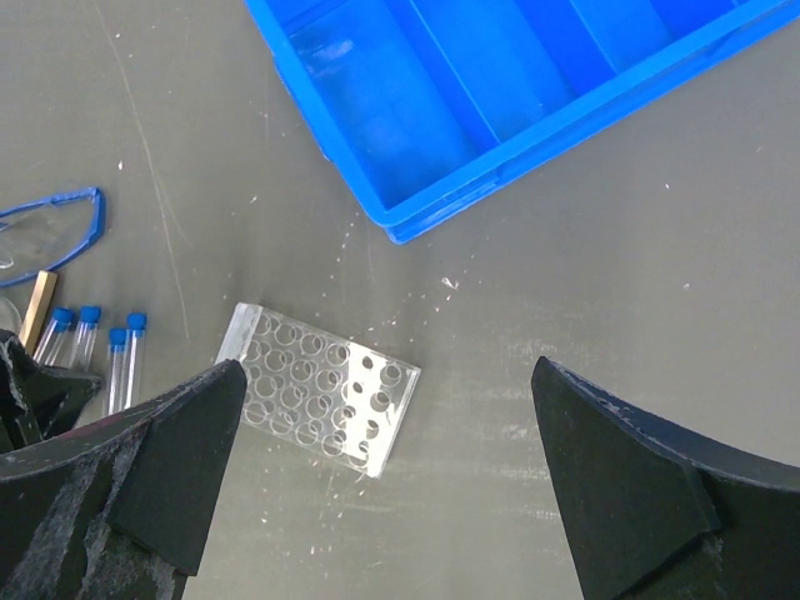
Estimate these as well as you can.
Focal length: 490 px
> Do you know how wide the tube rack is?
8.6 cm
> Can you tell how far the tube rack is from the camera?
35.9 cm
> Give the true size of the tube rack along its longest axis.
14.6 cm
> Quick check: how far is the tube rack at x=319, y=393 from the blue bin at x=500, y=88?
26.1 cm
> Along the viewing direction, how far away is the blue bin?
35.9 cm
